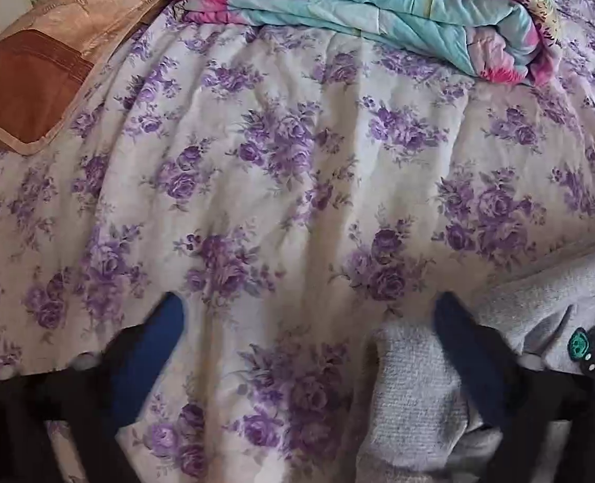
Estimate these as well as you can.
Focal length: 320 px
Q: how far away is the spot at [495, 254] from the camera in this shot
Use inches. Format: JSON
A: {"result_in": 6.6}
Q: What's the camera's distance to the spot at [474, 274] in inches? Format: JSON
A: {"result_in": 6.5}
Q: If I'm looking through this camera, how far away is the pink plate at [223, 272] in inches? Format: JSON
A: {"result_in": null}
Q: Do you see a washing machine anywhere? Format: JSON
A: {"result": false}
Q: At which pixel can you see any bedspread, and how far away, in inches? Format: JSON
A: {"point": [258, 179], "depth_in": 7.8}
